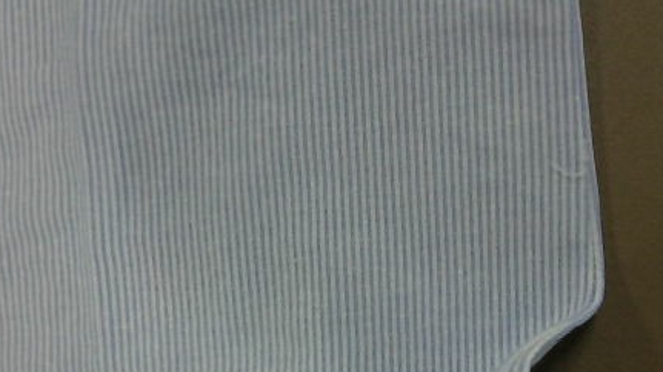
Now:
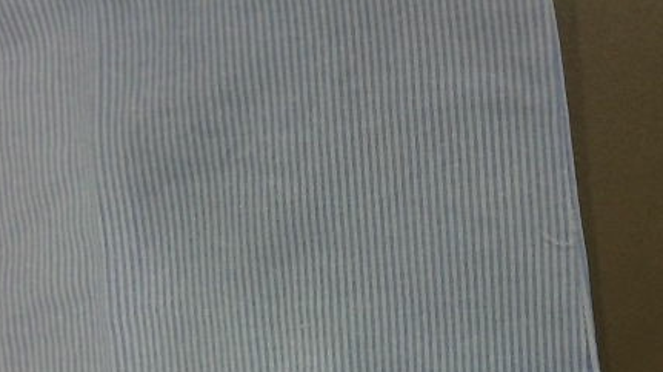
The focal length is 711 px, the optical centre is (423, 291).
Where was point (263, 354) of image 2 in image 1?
[255, 289]
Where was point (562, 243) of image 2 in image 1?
[572, 174]
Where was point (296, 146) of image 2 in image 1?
[292, 69]
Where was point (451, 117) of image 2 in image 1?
[458, 39]
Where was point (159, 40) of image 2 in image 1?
out of view
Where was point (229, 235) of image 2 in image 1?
[221, 163]
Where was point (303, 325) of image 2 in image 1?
[298, 258]
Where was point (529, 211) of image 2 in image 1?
[539, 140]
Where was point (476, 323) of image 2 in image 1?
[479, 258]
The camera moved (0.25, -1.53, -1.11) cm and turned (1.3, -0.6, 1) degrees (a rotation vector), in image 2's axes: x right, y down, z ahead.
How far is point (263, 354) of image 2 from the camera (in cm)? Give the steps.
Same point in image 1: (255, 289)
Lens distortion: small
With the camera's turn undone = (255, 289) rotated by (-1.3, 0.6, -1) degrees = (263, 308)
Shift in y = 308 - 354 = -46 px
Pixels from centre = 308 - 291 = 17 px
Depth = (focal length · move down - pixels from centre · move ahead) / shift = (711 · (-1.53) - 17 · (-1.11)) / (-46) = (-1087.83 - (-18.87)) / (-46) = -1068.96 / (-46) = 23.2 cm
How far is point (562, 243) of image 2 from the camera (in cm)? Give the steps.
Same point in image 1: (572, 174)
Lens distortion: small
With the camera's turn undone = (572, 174) rotated by (-1.3, 0.6, -1) degrees = (577, 188)
Shift in y = 188 - 243 = -55 px
Pixels from centre = 188 - 291 = -103 px
Depth = (focal length · move down - pixels from centre · move ahead) / shift = (711 · (-1.53) - (-103) · (-1.11)) / (-55) = (-1087.83 - 114.33) / (-55) = -1202.16 / (-55) = 21.9 cm
